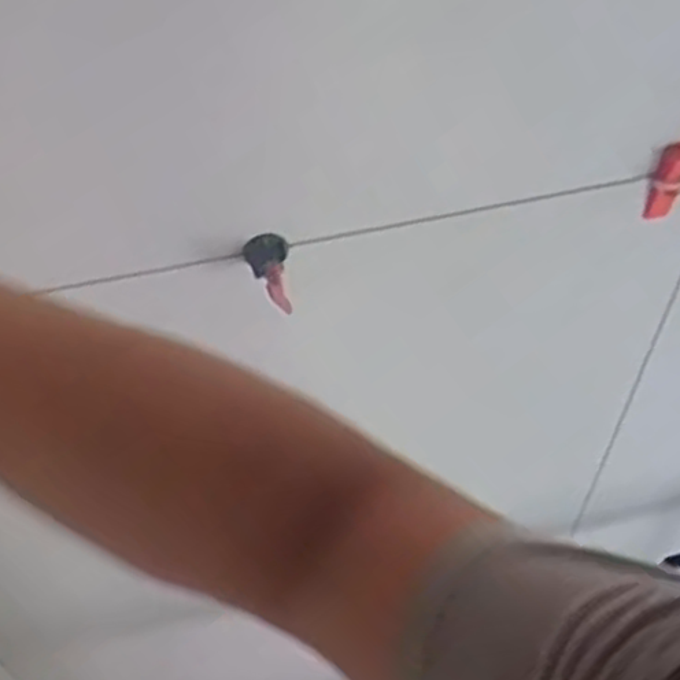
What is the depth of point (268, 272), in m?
0.661
